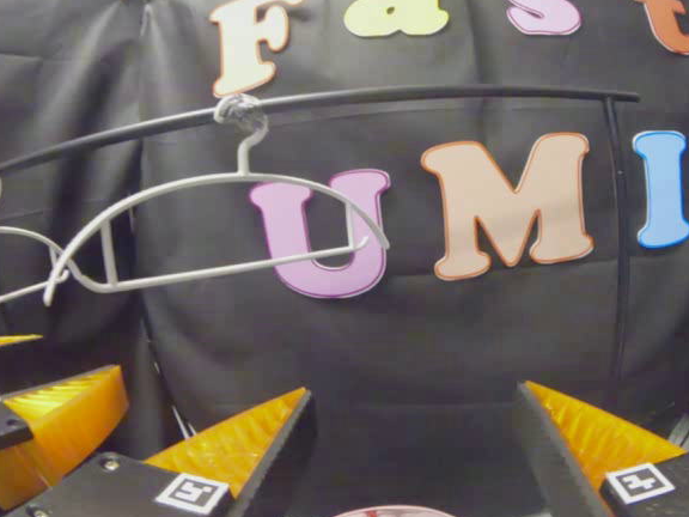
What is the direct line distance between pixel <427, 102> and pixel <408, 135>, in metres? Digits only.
0.090
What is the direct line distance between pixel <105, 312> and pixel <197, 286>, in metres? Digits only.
0.248
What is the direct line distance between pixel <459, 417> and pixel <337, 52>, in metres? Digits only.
0.969
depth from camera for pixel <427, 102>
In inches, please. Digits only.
27.4
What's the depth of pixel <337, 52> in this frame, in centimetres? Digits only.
72.4
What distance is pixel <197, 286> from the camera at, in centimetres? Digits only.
82.9
